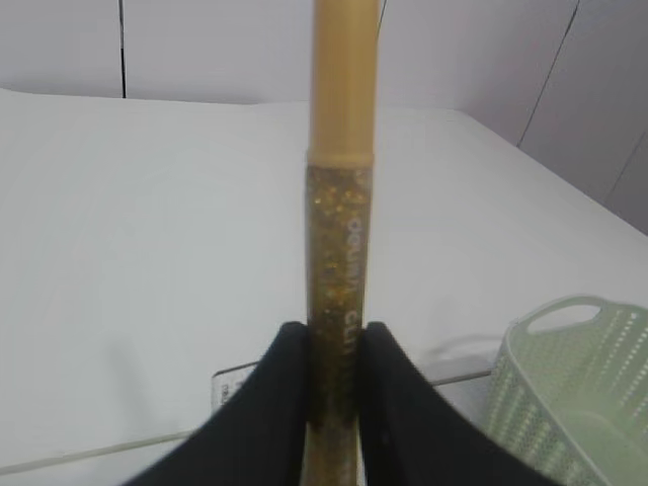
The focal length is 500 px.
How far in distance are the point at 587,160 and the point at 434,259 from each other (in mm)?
853

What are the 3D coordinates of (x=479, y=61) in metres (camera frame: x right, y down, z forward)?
(0.290, -0.309, 0.936)

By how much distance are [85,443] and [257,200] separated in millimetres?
315

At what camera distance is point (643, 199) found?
120.3cm

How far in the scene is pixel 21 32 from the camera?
0.68m

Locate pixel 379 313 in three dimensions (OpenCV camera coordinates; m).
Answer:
(0.048, 0.076, 0.434)

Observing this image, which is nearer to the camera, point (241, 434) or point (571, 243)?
point (241, 434)

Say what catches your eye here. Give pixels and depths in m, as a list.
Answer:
- upright gold glitter glue tube (339, 244): 0.099 m

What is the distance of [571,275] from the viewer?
1.778ft

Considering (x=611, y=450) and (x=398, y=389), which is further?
(x=611, y=450)

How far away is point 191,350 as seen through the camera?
359mm

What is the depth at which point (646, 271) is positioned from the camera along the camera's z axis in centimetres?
57.5

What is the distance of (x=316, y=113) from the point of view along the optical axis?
0.309ft

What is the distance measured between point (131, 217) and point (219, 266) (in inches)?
4.49

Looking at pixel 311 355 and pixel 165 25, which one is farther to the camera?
pixel 165 25

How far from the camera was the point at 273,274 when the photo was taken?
0.45 metres

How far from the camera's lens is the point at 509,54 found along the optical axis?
947 millimetres

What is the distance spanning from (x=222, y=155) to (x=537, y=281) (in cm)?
40.1
